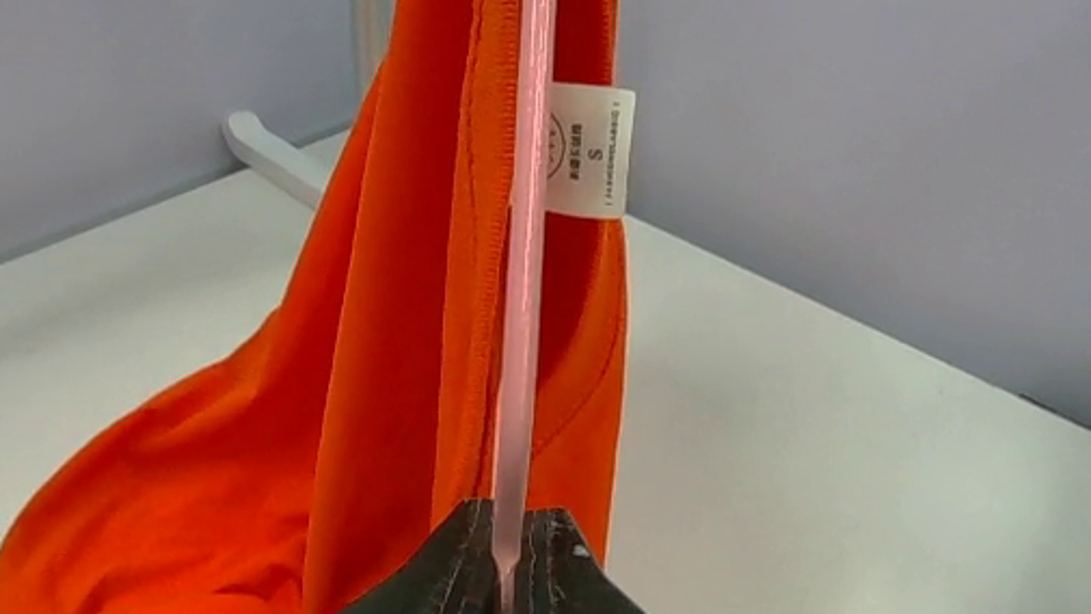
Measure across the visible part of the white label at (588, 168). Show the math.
True size ≈ 2.5 cm
Endpoints: (585, 217), (594, 88)
Size in pixels = √((594 − 585)² + (217 − 88)²) = 129 px
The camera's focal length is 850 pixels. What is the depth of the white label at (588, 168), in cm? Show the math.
Distance = focal length × true size / size in pixels = 850 × 2.5 / 129 = 16.5 cm
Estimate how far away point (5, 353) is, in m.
0.51
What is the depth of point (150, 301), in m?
0.56
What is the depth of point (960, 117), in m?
0.60
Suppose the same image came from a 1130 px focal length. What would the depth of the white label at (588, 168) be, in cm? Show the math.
Distance = focal length × true size / size in pixels = 1130 × 2.5 / 129 = 21.9 cm
